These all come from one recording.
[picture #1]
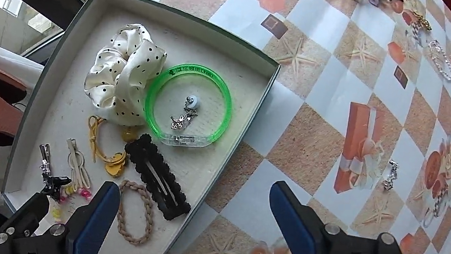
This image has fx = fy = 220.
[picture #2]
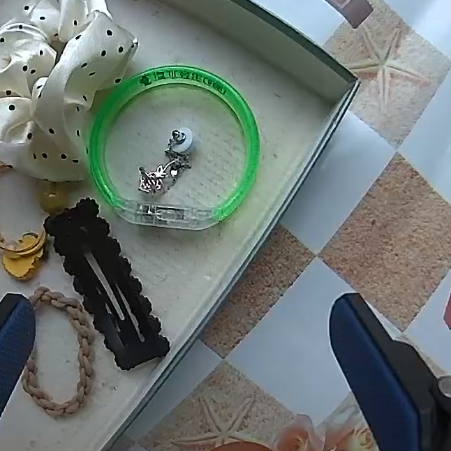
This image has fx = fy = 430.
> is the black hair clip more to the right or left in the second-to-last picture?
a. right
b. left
b
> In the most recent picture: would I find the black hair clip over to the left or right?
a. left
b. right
a
